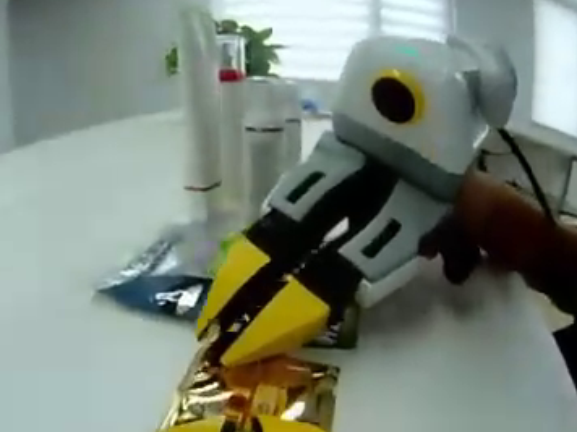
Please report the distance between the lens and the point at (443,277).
approx. 22.8 centimeters

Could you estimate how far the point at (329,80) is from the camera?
approx. 228.5 centimeters

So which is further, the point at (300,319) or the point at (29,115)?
the point at (29,115)

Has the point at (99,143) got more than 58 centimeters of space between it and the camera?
yep

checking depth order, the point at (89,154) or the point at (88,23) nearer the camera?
the point at (89,154)

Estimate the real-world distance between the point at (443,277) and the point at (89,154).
approx. 64.9 centimeters

